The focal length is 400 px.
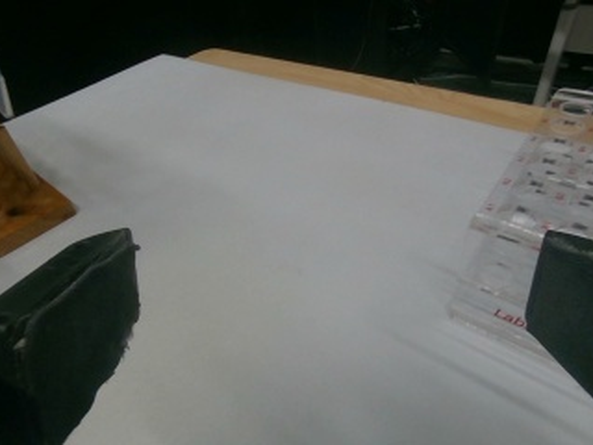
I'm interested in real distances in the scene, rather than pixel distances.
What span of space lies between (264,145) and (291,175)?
61 mm

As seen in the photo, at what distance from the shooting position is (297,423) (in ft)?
0.636

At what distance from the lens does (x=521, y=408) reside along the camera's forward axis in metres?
0.189

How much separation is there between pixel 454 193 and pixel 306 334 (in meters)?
0.165

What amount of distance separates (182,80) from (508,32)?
1.851 meters

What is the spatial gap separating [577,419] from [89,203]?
368 millimetres

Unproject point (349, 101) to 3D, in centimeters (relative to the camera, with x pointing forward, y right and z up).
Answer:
(44.8, 5.9, 13.5)

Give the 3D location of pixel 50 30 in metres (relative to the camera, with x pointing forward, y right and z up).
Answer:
(0.963, -0.598, 0.468)

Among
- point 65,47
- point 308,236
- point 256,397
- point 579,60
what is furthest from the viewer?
point 579,60

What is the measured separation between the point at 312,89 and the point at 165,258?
0.948ft

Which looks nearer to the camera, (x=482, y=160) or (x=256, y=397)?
(x=256, y=397)

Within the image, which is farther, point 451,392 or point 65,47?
point 65,47

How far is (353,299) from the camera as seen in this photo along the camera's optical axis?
9.66 inches

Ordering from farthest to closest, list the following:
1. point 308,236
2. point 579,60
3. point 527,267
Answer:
point 579,60 > point 308,236 > point 527,267

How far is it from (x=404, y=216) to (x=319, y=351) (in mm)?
126

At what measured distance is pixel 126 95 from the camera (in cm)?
52.8

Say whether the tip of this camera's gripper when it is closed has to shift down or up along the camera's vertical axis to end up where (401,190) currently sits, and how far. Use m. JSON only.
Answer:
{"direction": "up", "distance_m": 0.032}

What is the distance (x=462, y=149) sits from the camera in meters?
0.355

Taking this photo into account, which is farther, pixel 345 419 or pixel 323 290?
pixel 323 290

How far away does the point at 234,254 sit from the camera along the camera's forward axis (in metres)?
0.285

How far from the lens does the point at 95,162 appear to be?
40.4 cm

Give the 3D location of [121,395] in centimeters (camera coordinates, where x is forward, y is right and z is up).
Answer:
(21.3, -9.4, -9.3)

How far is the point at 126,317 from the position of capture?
0.079 metres

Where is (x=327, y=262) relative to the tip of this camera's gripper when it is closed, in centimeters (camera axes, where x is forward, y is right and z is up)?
(15.8, 1.3, -2.0)

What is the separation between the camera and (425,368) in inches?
8.20

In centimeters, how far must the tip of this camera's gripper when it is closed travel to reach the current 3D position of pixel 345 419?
12.0

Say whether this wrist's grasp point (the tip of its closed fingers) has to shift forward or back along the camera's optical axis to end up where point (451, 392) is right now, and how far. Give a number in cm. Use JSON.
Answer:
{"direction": "forward", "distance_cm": 8.5}
